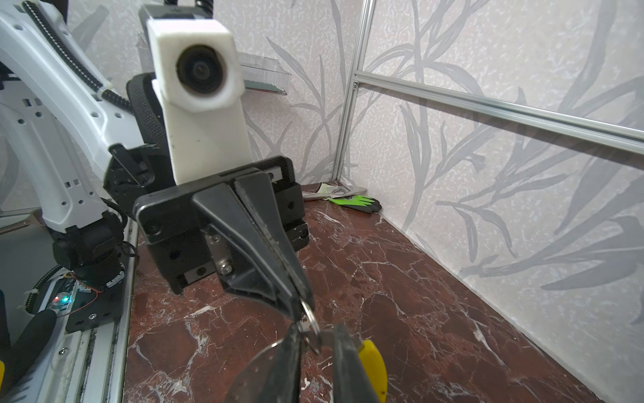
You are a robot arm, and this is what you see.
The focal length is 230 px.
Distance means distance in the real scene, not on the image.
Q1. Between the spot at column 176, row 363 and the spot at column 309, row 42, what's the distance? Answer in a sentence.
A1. It comes to 84.4 cm.

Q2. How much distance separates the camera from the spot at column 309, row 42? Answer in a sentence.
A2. It's about 73.6 cm away.

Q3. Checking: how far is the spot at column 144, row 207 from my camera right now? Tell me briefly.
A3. Around 11.5 cm.

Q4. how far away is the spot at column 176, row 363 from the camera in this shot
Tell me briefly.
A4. Somewhere near 35.8 cm.

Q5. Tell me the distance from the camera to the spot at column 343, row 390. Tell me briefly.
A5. Roughly 6.2 cm.

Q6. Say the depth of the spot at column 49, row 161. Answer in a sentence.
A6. The depth is 30.8 cm.

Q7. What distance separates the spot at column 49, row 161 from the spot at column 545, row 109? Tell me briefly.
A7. About 80.3 cm.

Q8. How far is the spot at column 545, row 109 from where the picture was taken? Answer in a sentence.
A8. That's 41.7 cm.

